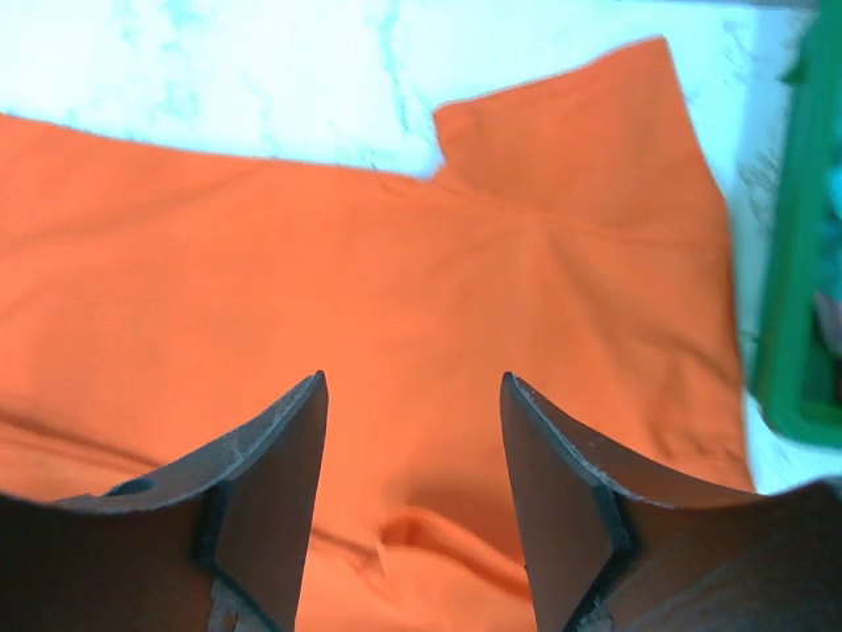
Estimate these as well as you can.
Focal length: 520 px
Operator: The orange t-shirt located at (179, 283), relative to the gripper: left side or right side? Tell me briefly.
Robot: Should be left.
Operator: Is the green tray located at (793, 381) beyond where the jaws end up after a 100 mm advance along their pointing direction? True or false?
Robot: False.
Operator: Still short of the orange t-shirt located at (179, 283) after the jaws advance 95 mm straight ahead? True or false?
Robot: True.
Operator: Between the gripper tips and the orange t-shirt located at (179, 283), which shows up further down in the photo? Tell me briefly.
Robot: The gripper tips are further down in the photo.
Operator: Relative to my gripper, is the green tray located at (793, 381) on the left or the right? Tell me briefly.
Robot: It's right for the green tray located at (793, 381).
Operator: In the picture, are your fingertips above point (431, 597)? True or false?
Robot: True.
